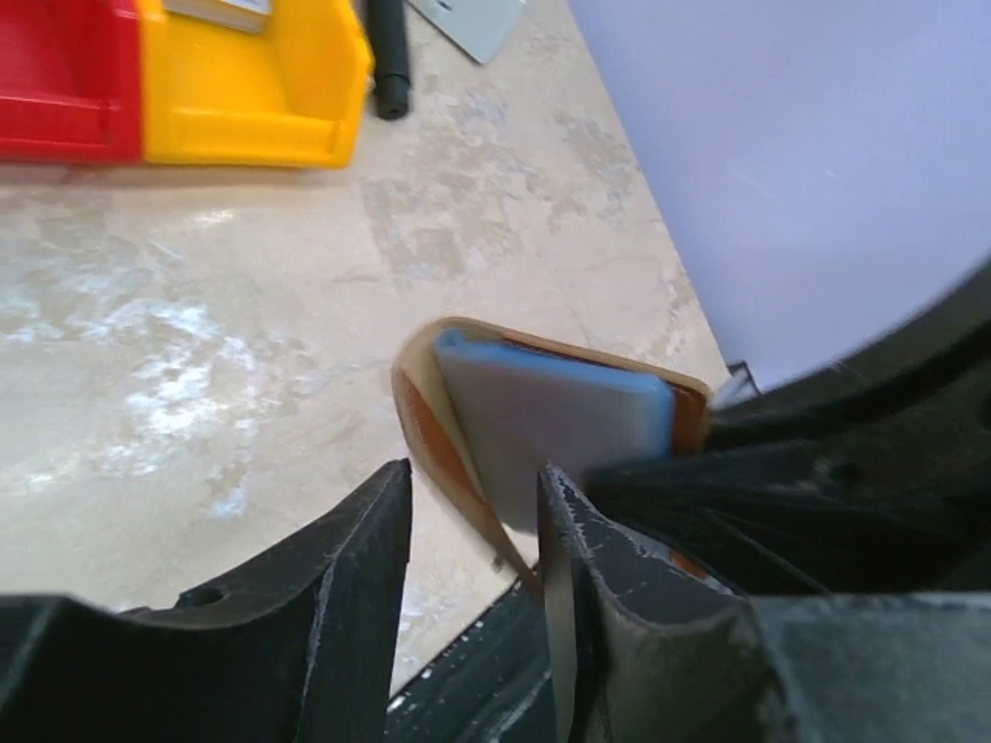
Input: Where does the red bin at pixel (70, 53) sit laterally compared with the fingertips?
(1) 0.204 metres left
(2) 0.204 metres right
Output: (1)
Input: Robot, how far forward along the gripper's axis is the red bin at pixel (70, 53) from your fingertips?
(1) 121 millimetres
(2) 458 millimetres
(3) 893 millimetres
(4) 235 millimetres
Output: (4)
